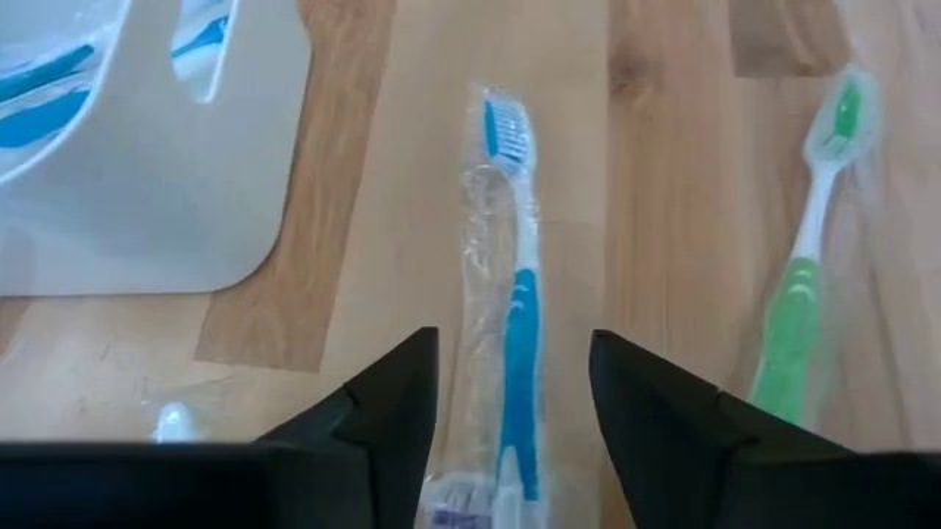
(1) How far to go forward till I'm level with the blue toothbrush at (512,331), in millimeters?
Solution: Approx. 34 millimeters.
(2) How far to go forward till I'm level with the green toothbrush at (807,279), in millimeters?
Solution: Approx. 32 millimeters.
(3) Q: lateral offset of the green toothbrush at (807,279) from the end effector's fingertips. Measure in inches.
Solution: Right: 3 inches.
